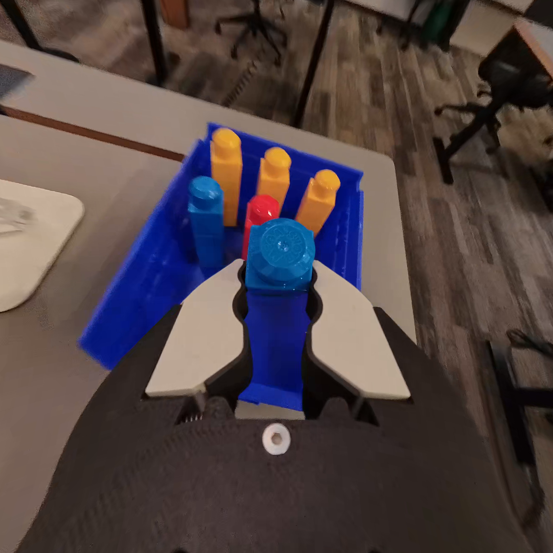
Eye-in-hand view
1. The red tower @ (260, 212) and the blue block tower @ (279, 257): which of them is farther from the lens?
Farther: the red tower
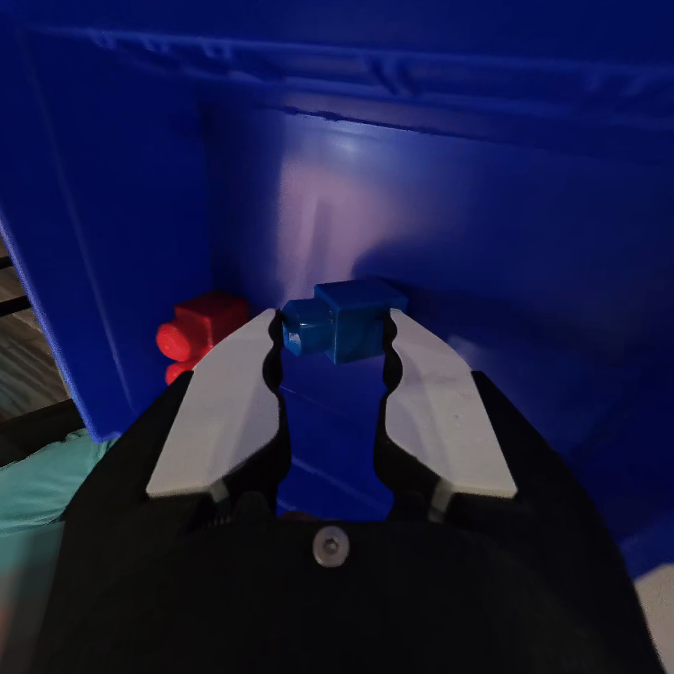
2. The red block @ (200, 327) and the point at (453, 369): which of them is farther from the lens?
Farther: the red block @ (200, 327)
